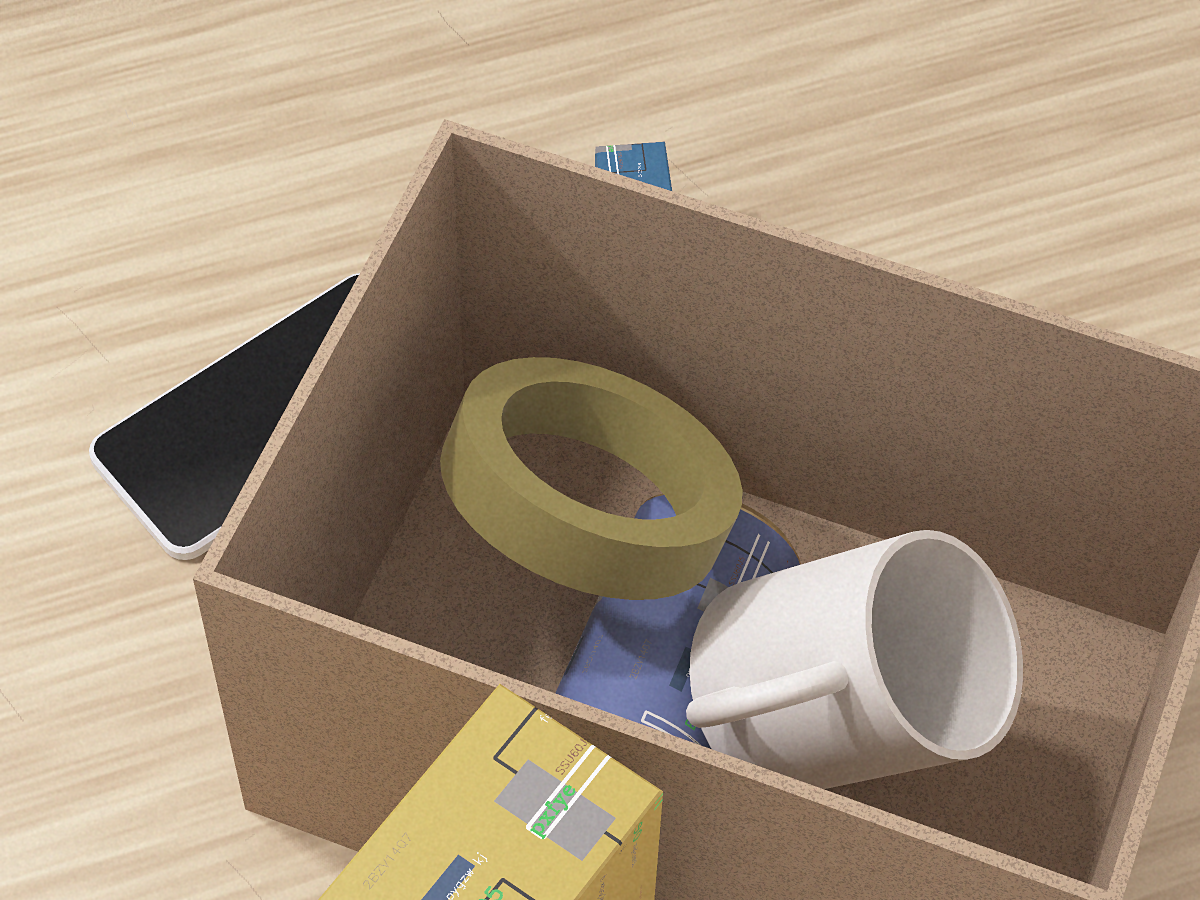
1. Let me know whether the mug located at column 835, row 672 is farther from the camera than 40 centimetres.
yes
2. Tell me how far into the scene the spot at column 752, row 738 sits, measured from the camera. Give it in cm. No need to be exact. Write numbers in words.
ninety-two centimetres
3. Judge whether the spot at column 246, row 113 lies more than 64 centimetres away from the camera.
yes
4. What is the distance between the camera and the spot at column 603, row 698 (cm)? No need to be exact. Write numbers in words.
ninety-four centimetres
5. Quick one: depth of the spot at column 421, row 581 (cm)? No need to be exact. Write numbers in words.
one hundred three centimetres
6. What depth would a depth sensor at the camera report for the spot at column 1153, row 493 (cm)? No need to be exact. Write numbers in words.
ninety-five centimetres
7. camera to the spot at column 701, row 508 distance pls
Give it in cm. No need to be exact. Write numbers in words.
ninety-three centimetres
